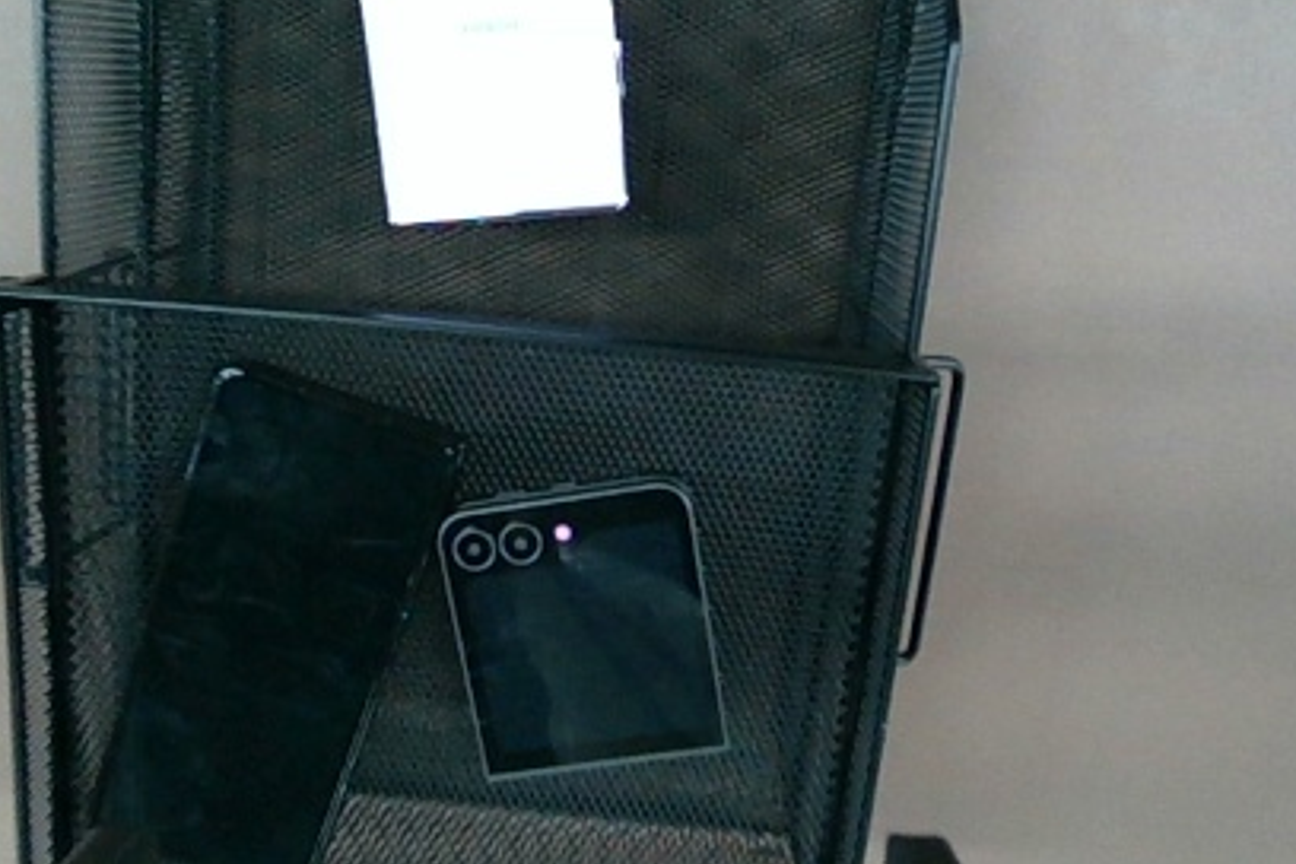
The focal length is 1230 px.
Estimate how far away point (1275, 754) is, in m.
0.501
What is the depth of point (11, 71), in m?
0.450
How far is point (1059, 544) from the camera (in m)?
0.482
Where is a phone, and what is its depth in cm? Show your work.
Position in the image: (576, 586)
Edge pixels: (459, 645), (707, 610)
Apparent size = √((707 − 459)² + (645 − 610)²) = 250 px
Real size ≈ 7.1 cm
Distance from the camera = focal length × real size ÷ apparent size = 1230 × 7.1 ÷ 250 = 34.9 cm
